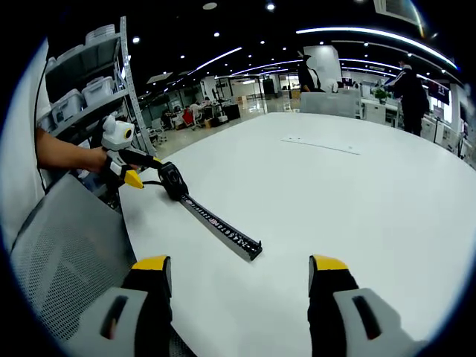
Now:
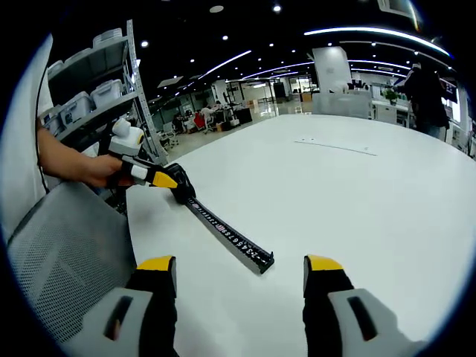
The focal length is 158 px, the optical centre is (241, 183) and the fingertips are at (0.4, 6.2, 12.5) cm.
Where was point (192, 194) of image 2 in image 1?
[185, 191]
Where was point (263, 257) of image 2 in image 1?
[252, 246]
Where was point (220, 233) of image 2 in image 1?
[214, 227]
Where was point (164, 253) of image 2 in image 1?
[159, 253]
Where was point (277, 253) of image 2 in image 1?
[265, 243]
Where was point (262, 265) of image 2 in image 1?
[252, 252]
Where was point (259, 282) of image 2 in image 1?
[250, 270]
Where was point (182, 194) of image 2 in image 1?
[176, 191]
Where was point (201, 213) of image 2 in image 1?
[195, 209]
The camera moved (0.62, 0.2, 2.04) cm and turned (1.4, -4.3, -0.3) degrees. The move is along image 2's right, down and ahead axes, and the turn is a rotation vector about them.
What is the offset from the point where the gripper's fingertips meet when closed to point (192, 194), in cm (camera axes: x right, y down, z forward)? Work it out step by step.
Match in image 1: (185, 191)
Lens distortion: small
Corrected for the turn = (185, 191) rotated by (-1.4, 4.3, 0.3) degrees = (198, 194)
Shift in x = 198 - 192 = 6 px, too small to triangulate
Depth ≈ 34.6 cm
Right of the camera ≈ -11.1 cm
Down from the camera ≈ 2.4 cm
From the fingertips = (right, down, depth) - fingertips = (-11.1, 2.4, 34.6) - (0.4, 6.2, 12.5) = (-11.5, -3.8, 22.1) cm
Between the fingers? no
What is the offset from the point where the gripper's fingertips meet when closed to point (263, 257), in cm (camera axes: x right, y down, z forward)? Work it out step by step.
Match in image 1: (252, 246)
Lens distortion: small
Corrected for the turn = (252, 246) rotated by (-1.4, 4.3, 0.3) degrees = (264, 251)
Shift in y = 251 - 257 = -6 px, too small to triangulate
Depth ≈ 17.6 cm
Right of the camera ≈ 2.7 cm
Down from the camera ≈ 9.1 cm
From the fingertips = (right, down, depth) - fingertips = (2.7, 9.1, 17.6) - (0.4, 6.2, 12.5) = (2.3, 2.9, 5.1) cm
Between the fingers? no
